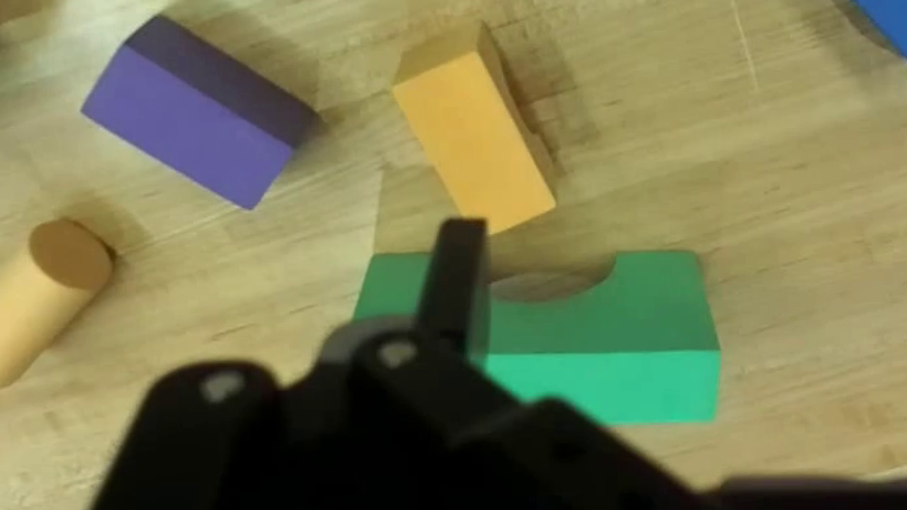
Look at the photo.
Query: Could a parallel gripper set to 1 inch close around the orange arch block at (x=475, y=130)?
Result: No.
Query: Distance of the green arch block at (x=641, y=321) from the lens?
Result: 15.7 inches.
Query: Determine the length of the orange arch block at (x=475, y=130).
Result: 3.3 inches.
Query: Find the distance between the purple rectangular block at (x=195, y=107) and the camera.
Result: 14.6 inches.
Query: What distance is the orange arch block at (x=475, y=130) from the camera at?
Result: 14.8 inches.
